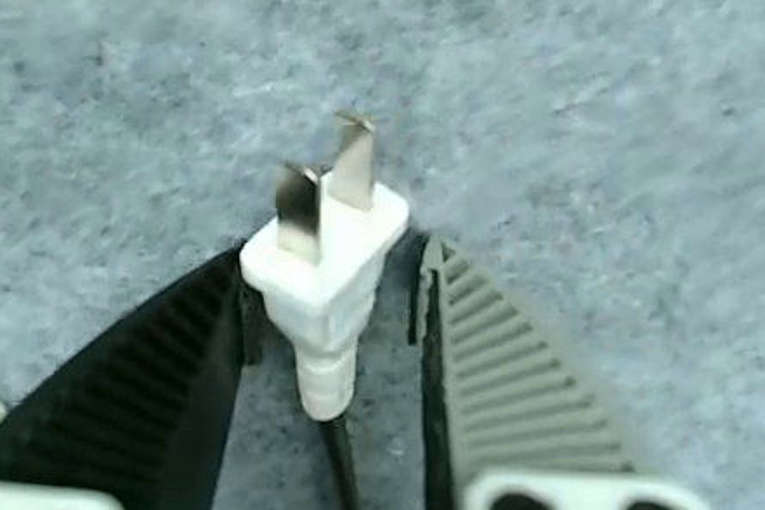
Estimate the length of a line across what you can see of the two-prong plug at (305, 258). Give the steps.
Real span ≈ 2.0 cm
Edges: (248, 240), (379, 282)
Apparent span = sqrt((379 - 248)^2 + (282 - 240)^2) = 138 px
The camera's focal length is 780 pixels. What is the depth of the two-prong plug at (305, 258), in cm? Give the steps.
Distance from the camera = focal length * real span / apparent span = 780 * 2.0 / 138 = 11.3 cm
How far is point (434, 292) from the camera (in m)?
0.111
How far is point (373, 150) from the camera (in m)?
0.111
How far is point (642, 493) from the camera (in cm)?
7.6
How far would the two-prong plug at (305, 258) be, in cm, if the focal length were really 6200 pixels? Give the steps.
Distance from the camera = focal length * real span / apparent span = 6200 * 2.0 / 138 = 89.9 cm
